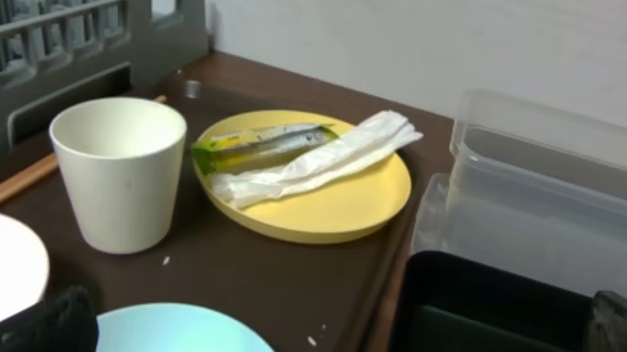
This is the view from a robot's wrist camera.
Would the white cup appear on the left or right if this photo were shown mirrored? right
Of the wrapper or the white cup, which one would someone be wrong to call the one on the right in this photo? the white cup
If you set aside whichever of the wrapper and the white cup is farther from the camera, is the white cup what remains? yes
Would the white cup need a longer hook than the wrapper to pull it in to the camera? no
